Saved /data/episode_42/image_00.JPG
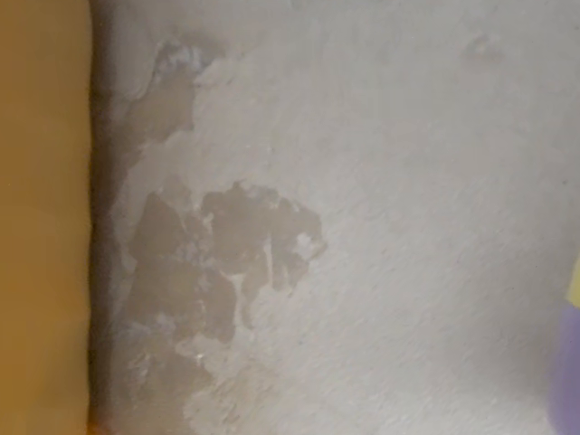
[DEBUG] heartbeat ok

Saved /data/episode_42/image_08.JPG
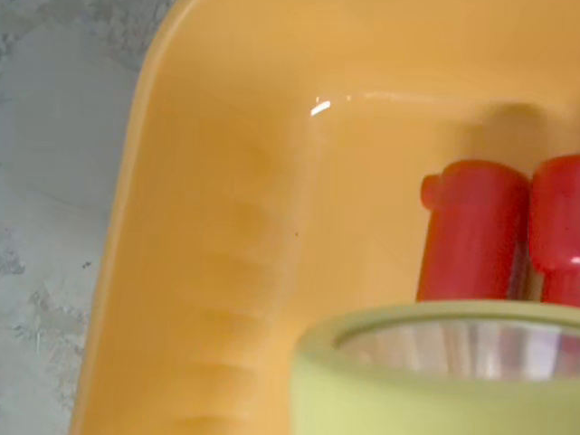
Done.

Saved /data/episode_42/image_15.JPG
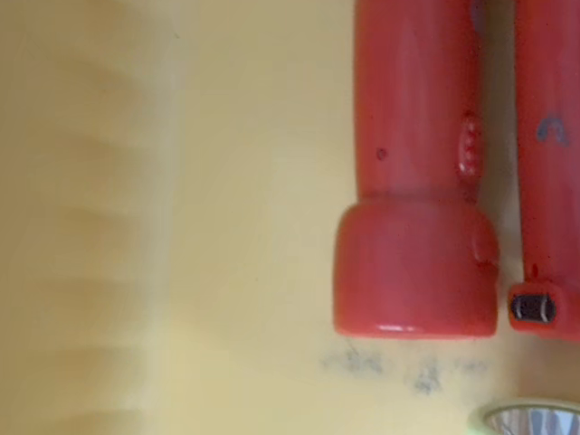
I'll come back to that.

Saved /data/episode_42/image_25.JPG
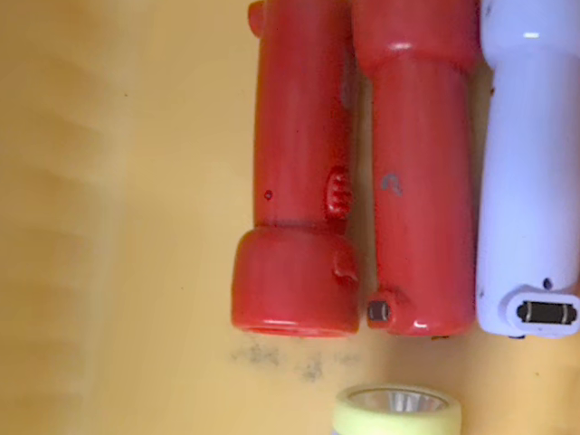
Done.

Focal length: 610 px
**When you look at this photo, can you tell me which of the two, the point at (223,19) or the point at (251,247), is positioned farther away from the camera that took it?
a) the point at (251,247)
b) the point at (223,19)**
b

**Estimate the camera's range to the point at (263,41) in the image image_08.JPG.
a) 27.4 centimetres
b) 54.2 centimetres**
a

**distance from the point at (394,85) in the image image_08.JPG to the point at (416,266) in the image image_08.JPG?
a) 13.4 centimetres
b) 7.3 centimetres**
b

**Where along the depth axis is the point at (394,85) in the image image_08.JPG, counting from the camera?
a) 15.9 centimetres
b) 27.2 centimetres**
b

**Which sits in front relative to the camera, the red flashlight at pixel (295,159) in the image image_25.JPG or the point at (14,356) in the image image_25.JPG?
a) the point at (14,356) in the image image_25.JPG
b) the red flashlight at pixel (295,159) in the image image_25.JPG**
b

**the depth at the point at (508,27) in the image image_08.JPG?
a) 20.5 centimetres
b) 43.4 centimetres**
a

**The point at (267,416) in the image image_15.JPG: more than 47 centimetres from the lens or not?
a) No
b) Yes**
a

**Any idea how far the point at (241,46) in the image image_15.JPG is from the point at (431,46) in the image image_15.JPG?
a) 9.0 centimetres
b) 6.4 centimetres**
a

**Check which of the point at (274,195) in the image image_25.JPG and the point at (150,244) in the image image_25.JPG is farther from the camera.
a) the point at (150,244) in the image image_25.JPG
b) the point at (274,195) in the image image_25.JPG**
a

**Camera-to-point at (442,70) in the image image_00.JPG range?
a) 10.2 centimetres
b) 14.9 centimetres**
b

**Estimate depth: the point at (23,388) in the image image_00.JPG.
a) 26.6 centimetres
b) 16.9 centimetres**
b

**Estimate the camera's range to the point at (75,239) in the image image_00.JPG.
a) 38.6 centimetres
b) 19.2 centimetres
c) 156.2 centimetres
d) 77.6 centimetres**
b

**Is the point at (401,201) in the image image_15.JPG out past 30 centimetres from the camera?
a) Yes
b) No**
b

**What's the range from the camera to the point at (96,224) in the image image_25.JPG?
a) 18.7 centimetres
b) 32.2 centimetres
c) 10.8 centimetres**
b

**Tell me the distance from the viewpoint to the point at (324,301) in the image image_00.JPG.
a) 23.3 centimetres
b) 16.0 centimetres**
b

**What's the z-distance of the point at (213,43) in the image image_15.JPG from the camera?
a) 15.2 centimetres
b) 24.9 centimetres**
b

